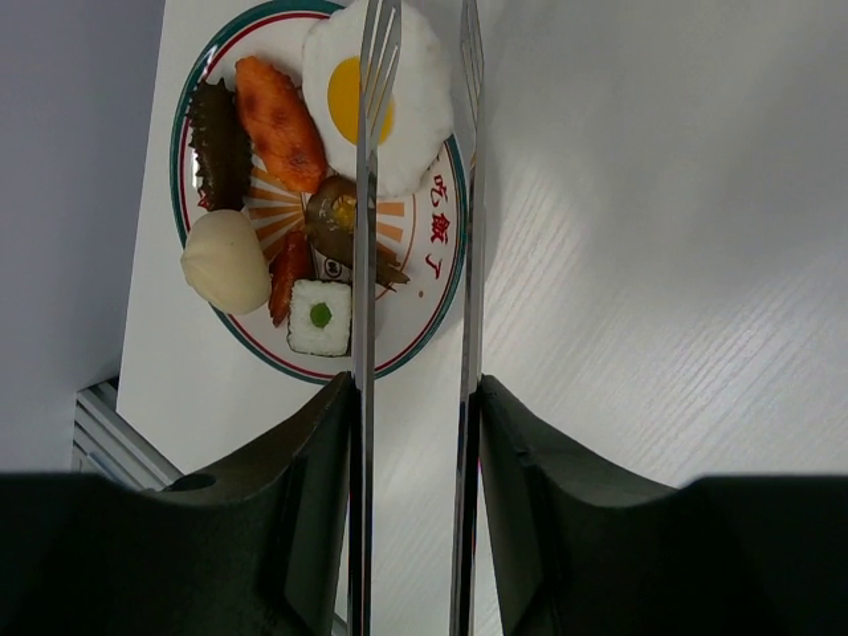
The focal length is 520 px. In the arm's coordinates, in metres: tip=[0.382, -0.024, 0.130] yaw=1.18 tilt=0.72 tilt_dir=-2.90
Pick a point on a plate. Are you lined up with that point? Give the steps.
Plate: at (419, 225)
Where the gripper would land if lowered vertically: (534, 298)
Offset right in the image ≈ -0.060 m
Offset up in the image ≈ 0.031 m
Image right, in the arm's axes = (cos(yaw), sin(yaw)) = (cos(1.18), sin(1.18)) = (0.381, 0.925)
Image up, in the arm's axes = (-sin(yaw), cos(yaw)) = (-0.925, 0.381)
Move = offset right · image right + offset up · image up = -0.060 · (0.381, 0.925) + 0.031 · (-0.925, 0.381) = (-0.052, -0.044) m
New position = tip + move = (0.382, -0.024) + (-0.052, -0.044) = (0.330, -0.068) m
Length of the move = √((-0.052)² + (-0.044)²) = 0.068 m
Lined up (within 0.02 m)? 0.068 ≥ 0.02, so no
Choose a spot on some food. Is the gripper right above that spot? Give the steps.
Food: at (278, 122)
Where the gripper would land if lowered vertically: (534, 298)
Offset right in the image ≈ -0.133 m
Offset up in the image ≈ 0.081 m
Image right, in the arm's axes = (cos(yaw), sin(yaw)) = (cos(1.18), sin(1.18)) = (0.381, 0.925)
Image up, in the arm's axes = (-sin(yaw), cos(yaw)) = (-0.925, 0.381)
Move = offset right · image right + offset up · image up = -0.133 · (0.381, 0.925) + 0.081 · (-0.925, 0.381) = (-0.126, -0.092) m
New position = tip + move = (0.382, -0.024) + (-0.126, -0.092) = (0.256, -0.116) m
Length of the move = √((-0.126)² + (-0.092)²) = 0.156 m
Lined up (within 0.02 m)? 0.156 ≥ 0.02, so no
